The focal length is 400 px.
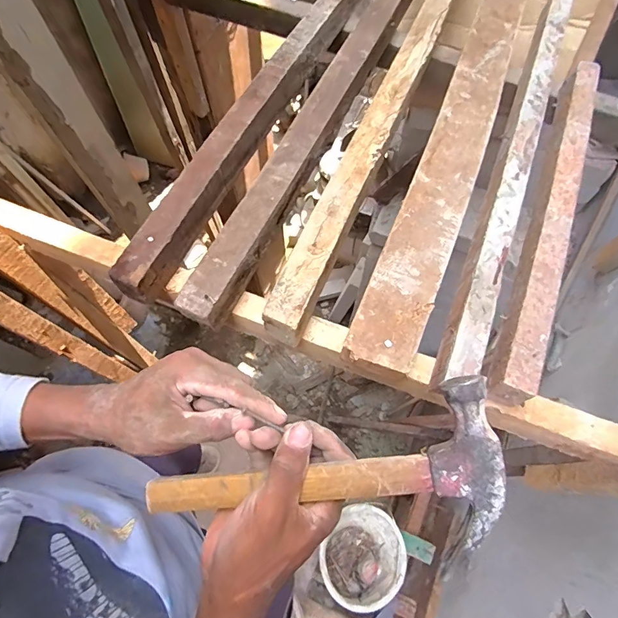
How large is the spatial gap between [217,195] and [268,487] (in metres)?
0.38

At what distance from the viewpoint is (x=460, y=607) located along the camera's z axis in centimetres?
104.9

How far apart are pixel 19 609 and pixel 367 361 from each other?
31.6 cm

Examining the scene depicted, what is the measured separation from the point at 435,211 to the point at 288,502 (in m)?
0.38

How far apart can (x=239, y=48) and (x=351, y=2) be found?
1.818 feet

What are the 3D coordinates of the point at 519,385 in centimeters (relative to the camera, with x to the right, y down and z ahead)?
(21.1, 7.6, 40.1)

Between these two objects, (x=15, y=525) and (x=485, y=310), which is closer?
(x=15, y=525)

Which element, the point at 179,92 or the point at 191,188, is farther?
the point at 179,92

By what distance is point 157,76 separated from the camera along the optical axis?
59.36 inches

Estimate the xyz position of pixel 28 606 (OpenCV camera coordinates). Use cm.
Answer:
(-15.8, 16.7, 23.4)

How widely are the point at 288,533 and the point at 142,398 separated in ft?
0.47

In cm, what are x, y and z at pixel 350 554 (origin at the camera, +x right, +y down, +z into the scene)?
(12.3, 72.6, 120.8)

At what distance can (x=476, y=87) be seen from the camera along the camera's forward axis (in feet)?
1.94

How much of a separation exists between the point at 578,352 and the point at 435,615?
2.693ft

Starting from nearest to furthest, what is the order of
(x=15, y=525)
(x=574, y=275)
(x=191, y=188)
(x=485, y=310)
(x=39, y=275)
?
(x=15, y=525) → (x=485, y=310) → (x=191, y=188) → (x=39, y=275) → (x=574, y=275)

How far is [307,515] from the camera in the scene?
11.55 inches

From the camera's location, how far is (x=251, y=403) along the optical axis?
300 millimetres

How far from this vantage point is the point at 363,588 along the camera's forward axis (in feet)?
3.79

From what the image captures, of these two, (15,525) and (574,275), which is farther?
(574,275)

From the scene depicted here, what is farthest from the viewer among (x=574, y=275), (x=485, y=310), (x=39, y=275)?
(x=574, y=275)

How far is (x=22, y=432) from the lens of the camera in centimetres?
32.2

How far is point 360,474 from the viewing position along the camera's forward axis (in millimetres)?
289

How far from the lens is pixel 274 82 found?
57.8 cm
